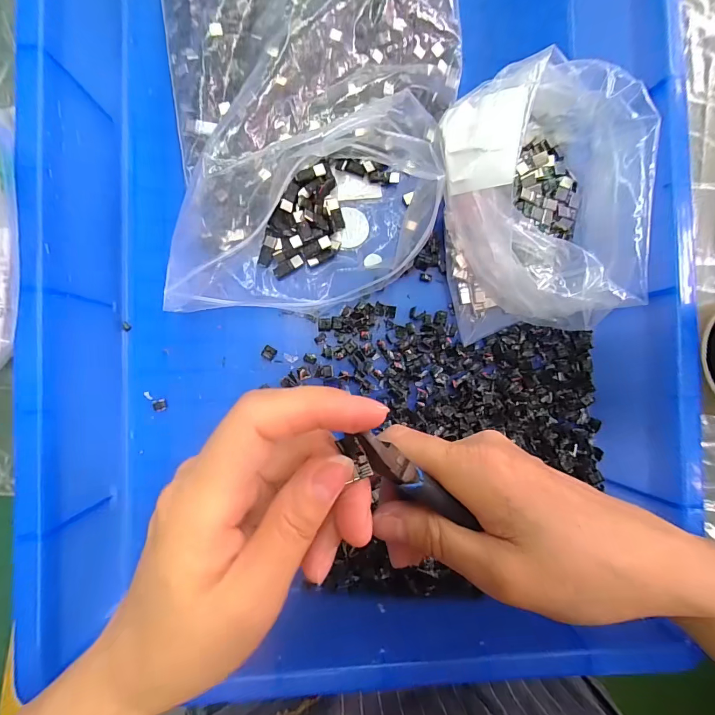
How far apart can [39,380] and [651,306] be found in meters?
0.341

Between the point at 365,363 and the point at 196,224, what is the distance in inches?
5.53

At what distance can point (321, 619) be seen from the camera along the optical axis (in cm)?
24.1

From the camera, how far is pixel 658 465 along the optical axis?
0.238 m

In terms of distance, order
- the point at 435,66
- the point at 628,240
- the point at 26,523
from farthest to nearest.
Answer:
the point at 435,66 > the point at 628,240 > the point at 26,523

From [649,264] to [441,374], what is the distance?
0.454 feet

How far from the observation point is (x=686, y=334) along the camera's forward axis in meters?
0.222

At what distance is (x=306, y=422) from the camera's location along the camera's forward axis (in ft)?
0.404

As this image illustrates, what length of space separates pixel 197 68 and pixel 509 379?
28.9 cm

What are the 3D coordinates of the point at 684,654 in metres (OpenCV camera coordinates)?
(0.168, 0.152, 0.201)

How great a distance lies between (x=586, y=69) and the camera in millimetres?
224

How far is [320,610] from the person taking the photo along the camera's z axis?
0.817ft

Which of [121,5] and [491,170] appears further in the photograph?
[121,5]

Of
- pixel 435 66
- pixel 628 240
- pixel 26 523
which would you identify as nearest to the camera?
pixel 26 523

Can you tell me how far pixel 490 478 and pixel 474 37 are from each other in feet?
1.061

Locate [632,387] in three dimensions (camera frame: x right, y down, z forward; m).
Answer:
(0.179, 0.019, 0.256)

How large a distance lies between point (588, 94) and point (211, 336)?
0.275 meters

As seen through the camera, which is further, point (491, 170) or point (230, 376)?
point (230, 376)

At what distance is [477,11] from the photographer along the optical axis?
1.001 feet

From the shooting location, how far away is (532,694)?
0.233 meters

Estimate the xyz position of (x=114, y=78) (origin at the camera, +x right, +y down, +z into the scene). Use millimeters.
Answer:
(-159, -182, 256)

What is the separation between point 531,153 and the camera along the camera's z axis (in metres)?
0.268

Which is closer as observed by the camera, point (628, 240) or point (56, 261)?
point (56, 261)
